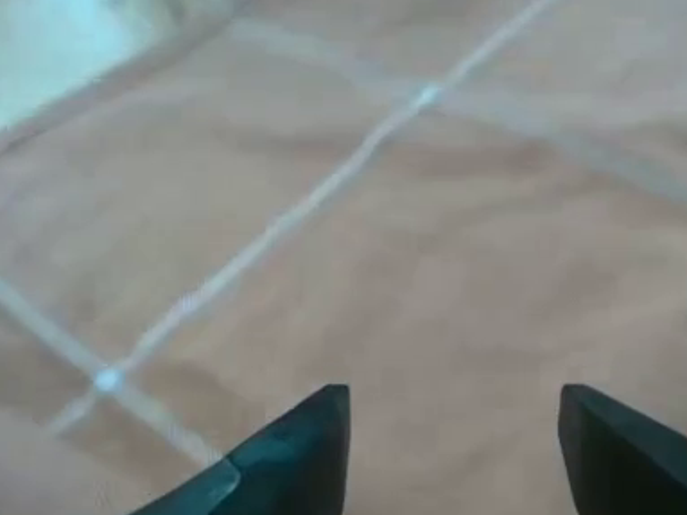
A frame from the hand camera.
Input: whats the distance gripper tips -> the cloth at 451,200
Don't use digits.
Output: fourteen centimetres
